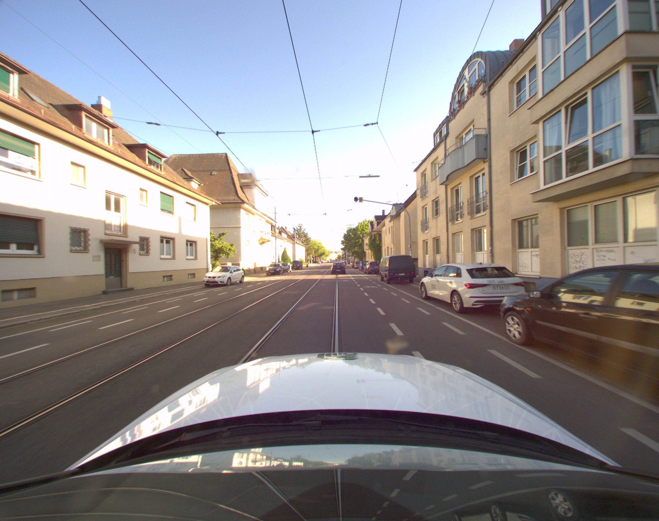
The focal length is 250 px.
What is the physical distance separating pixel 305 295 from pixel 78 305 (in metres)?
8.57

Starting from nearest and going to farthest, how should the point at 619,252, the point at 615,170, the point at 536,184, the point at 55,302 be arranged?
the point at 615,170, the point at 619,252, the point at 536,184, the point at 55,302

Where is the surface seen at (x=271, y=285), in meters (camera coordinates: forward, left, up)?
(16.17, 4.13, -1.74)

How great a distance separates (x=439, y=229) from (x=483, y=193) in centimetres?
511

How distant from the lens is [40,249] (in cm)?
955

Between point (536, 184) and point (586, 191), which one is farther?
point (536, 184)

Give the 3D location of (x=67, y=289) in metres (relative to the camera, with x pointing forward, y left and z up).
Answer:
(10.36, 11.21, -1.27)

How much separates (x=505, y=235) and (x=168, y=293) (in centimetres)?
1645

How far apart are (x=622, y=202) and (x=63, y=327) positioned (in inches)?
571

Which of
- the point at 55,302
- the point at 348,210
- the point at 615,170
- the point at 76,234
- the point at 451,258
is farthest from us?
the point at 348,210

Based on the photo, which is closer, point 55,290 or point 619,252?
point 619,252

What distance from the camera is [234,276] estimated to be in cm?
1799

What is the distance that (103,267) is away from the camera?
1190 centimetres

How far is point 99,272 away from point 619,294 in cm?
1700

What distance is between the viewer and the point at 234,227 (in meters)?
29.2

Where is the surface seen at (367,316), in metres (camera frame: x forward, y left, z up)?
(6.88, -0.94, -1.57)

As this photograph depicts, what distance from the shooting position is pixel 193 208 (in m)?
19.9

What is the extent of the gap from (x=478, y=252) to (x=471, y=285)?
22.6ft

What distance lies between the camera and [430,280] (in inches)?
356

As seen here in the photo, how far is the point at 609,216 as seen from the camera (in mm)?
6446

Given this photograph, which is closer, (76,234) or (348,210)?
(76,234)

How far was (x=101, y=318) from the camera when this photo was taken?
7.25m

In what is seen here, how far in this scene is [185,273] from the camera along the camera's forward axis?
60.5 ft
